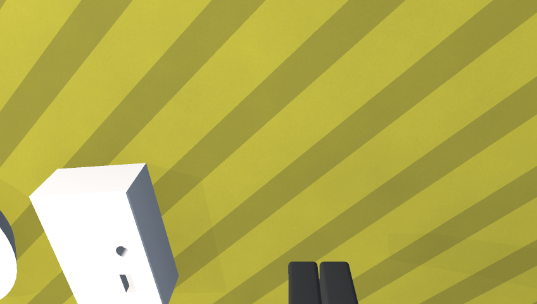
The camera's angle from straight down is 28 degrees.
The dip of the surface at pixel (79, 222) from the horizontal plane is 0 degrees.
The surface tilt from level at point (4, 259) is 1 degree.
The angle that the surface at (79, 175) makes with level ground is 90 degrees.
